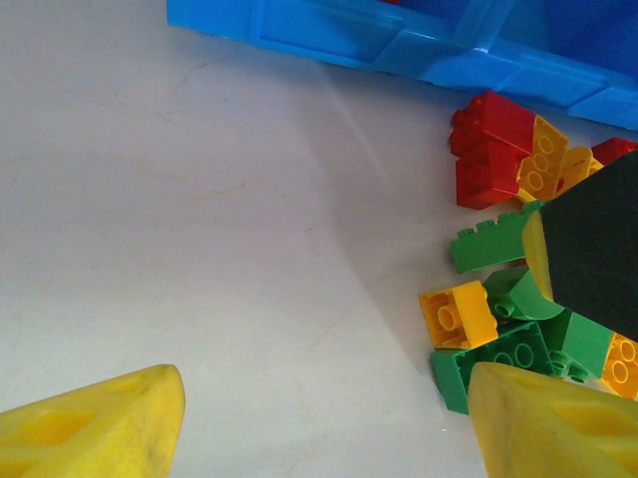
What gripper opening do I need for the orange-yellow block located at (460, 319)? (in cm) Around 3.5 centimetres.
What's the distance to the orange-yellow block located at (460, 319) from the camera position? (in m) Around 0.202 metres.
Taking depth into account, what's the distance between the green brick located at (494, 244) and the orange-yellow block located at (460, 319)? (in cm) Around 4.4 centimetres.
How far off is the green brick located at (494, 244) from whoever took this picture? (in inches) Around 8.2 inches.
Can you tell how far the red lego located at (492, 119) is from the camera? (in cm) Around 23.8 centimetres.
